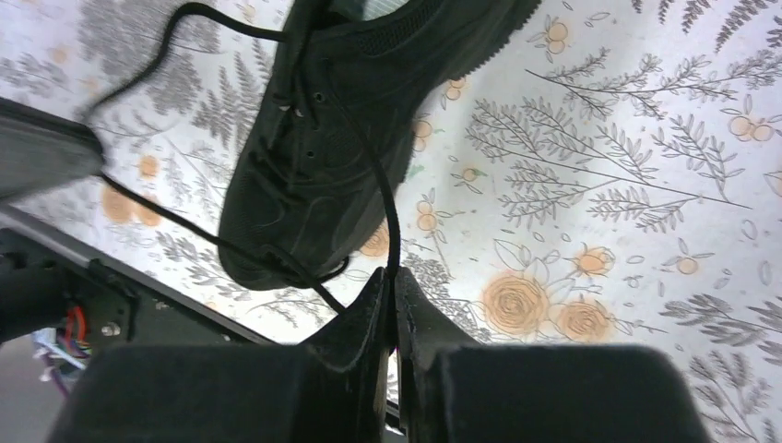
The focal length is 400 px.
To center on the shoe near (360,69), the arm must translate left.
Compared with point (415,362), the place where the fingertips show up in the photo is higher.
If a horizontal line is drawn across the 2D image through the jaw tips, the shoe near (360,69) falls above it.
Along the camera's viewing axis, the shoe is 17.0cm out.
